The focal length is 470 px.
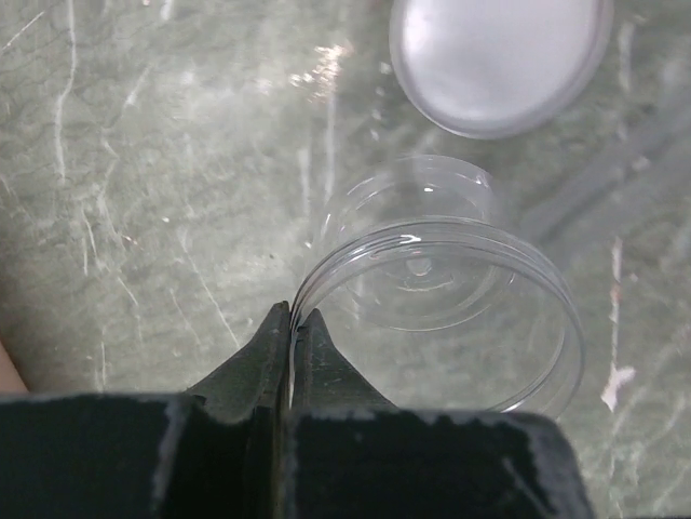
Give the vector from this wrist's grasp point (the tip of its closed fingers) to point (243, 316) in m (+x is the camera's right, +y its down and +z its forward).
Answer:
(-0.046, 0.015, 0.124)

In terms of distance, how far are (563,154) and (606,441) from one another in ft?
0.628

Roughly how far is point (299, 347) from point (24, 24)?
8.56 inches

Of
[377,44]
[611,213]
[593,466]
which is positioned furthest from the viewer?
[593,466]

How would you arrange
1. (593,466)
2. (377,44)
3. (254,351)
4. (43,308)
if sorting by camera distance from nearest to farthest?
1. (254,351)
2. (377,44)
3. (43,308)
4. (593,466)

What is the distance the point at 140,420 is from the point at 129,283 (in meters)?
0.260

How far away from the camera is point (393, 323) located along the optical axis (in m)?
0.269

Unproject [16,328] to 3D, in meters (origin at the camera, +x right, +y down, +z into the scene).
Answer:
(-0.212, 0.044, 0.286)

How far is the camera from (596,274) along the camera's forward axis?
25.0 centimetres

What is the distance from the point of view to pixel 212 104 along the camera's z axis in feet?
0.725

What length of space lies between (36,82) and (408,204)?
0.637 feet

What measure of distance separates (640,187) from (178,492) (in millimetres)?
254

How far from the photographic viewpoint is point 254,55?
0.211 m

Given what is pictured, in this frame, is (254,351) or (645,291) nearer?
(254,351)

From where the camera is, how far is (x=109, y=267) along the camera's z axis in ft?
0.863

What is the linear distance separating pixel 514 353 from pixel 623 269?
72 millimetres

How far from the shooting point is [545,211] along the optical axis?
23.7cm

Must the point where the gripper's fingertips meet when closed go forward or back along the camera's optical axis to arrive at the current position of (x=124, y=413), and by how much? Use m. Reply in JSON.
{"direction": "back", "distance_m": 0.116}

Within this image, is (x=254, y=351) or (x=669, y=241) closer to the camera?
(x=254, y=351)

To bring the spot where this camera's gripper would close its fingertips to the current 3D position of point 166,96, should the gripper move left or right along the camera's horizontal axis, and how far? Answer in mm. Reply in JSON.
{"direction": "left", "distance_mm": 72}

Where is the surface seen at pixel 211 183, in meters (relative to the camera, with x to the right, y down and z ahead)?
(-0.070, -0.039, 0.238)

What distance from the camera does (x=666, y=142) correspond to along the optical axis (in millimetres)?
220

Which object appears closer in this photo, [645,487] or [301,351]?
[301,351]

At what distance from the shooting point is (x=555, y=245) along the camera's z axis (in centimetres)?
24.5

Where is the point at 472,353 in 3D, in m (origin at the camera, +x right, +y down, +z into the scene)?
(0.074, 0.055, 0.276)

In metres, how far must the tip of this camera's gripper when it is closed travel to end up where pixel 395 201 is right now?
0.109

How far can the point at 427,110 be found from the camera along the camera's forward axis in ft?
0.708
